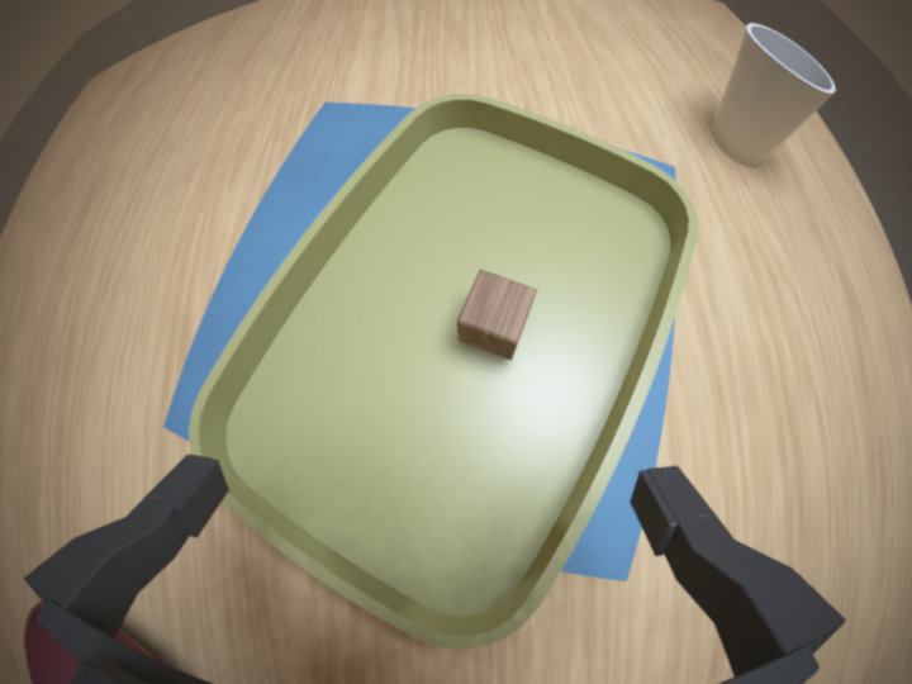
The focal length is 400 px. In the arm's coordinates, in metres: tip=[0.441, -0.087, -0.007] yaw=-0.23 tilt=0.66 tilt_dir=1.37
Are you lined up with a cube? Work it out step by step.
Cube: pixel (495, 314)
Spot straight below the gripper: (443, 480)
Error right in the picture ≈ 0.022 m
Error up in the picture ≈ 0.068 m
Picture right, in the arm's axes = (cos(yaw), sin(yaw)) = (cos(-0.23), sin(-0.23)) = (0.974, -0.228)
Picture up, in the arm's axes = (-sin(yaw), cos(yaw)) = (0.228, 0.974)
Move = error right · picture right + error up · picture up = 0.022 · (0.974, -0.228) + 0.068 · (0.228, 0.974) = (0.037, 0.061) m
New position = tip + move = (0.441, -0.087) + (0.037, 0.061) = (0.478, -0.026) m
Distance to move = √(0.037² + 0.061²) = 0.071 m
Lined up (within 0.02 m)? 0.071 ≥ 0.02, so no
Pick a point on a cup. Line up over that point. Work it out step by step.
Cup: pixel (766, 96)
Spot straight below the gripper: (443, 480)
Error right in the picture ≈ 0.204 m
Error up in the picture ≈ 0.208 m
Picture right, in the arm's axes = (cos(yaw), sin(yaw)) = (cos(-0.23), sin(-0.23)) = (0.974, -0.228)
Picture up, in the arm's axes = (-sin(yaw), cos(yaw)) = (0.228, 0.974)
Move = error right · picture right + error up · picture up = 0.204 · (0.974, -0.228) + 0.208 · (0.228, 0.974) = (0.246, 0.156) m
New position = tip + move = (0.441, -0.087) + (0.246, 0.156) = (0.687, 0.069) m
Distance to move = √(0.246² + 0.156²) = 0.291 m
Lined up before the move (within 0.02 m)? 0.291 ≥ 0.02, so no
